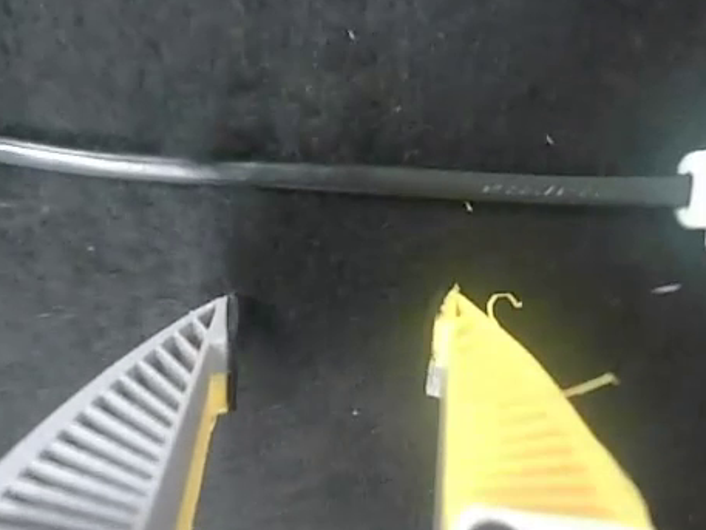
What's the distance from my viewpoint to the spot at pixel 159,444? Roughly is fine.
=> That's 9 centimetres.
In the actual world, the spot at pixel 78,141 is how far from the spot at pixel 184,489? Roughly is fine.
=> approx 6 centimetres
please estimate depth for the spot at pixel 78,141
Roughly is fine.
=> 11 centimetres, roughly.
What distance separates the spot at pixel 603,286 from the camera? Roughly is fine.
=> 13 centimetres.
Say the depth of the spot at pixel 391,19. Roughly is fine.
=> I'd say 11 centimetres.
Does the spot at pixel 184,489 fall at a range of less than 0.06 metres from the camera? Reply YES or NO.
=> NO
